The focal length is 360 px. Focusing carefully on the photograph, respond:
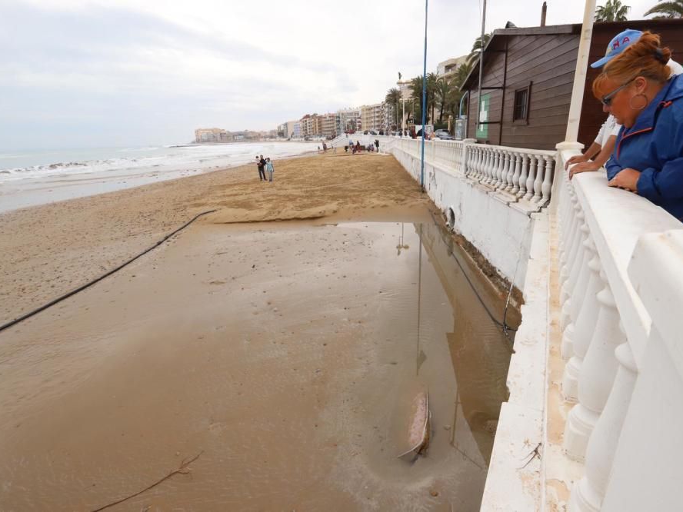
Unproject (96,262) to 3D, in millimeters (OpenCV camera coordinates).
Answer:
(-6108, 163, 9169)

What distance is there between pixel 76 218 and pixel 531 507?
57.1 feet

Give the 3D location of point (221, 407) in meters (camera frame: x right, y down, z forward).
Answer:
(-1.32, 1.67, 4.01)

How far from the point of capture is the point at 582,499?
1050 mm

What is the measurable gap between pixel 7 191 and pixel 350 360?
104 feet

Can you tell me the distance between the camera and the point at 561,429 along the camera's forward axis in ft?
4.87

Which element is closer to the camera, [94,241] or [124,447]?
[124,447]

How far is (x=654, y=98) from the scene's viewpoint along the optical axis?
1663mm

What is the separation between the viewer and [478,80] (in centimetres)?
1394

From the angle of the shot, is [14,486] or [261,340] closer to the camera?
[14,486]

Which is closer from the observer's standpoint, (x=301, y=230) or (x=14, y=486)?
(x=14, y=486)

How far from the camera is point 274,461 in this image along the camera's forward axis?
3358 mm

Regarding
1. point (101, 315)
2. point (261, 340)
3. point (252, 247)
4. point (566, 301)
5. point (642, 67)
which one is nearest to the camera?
point (642, 67)

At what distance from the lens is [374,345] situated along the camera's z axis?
15.8 ft

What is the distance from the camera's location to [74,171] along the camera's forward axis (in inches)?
1560

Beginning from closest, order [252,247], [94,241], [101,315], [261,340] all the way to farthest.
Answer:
1. [261,340]
2. [101,315]
3. [252,247]
4. [94,241]

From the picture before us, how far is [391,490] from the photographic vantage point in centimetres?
298

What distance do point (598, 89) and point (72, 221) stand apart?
16905mm

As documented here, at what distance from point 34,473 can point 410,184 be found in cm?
1486

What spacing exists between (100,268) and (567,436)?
9.83 meters

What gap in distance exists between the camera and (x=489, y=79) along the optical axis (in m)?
12.7

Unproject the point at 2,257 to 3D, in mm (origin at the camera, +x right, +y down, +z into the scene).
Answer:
(-9222, 52, 10086)

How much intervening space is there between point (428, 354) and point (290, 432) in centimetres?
194
